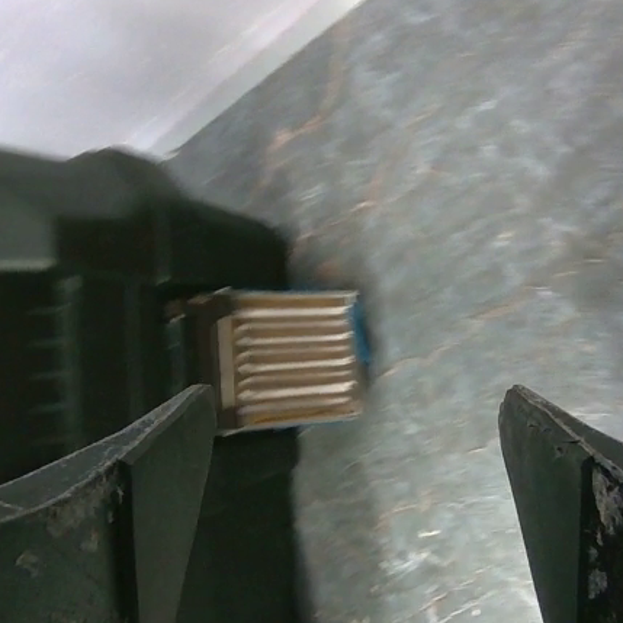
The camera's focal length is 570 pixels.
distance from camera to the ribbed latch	28.0 cm
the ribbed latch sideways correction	Left 3.2 cm
